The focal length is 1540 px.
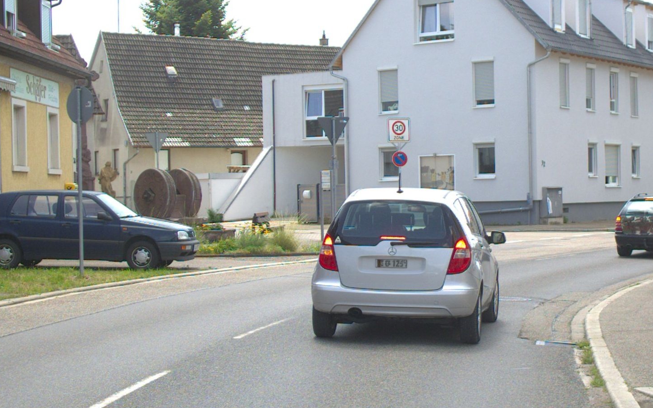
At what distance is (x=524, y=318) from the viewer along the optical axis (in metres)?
19.0

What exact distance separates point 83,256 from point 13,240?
4.14 feet

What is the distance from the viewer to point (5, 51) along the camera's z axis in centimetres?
3702

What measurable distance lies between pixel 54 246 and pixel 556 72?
32.5 meters

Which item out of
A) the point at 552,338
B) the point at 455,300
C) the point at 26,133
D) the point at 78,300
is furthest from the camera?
the point at 26,133

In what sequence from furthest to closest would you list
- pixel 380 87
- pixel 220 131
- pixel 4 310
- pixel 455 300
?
pixel 220 131, pixel 380 87, pixel 4 310, pixel 455 300

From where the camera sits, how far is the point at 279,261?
30353mm

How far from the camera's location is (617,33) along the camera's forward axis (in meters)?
63.4

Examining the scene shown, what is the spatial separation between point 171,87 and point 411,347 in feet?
214

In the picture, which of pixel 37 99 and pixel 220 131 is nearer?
pixel 37 99

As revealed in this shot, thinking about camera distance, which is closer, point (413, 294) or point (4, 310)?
point (413, 294)

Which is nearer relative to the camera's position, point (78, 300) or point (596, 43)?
point (78, 300)

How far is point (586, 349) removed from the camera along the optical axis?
1581cm

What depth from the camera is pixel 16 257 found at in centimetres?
2749

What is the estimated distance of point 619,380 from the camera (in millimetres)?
12688

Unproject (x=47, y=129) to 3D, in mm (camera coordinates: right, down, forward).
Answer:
(-7351, -1961, 40794)

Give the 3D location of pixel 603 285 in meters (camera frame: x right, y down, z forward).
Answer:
(4.42, 1.29, 24.56)

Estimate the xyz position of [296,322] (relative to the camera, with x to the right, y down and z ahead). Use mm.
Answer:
(-348, 1356, 17676)

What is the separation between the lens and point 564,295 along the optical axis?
74.2 ft

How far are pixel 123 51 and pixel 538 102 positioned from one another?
2972cm

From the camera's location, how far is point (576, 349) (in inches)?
619

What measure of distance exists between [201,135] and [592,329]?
2385 inches

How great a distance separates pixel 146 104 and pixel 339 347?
63618 millimetres
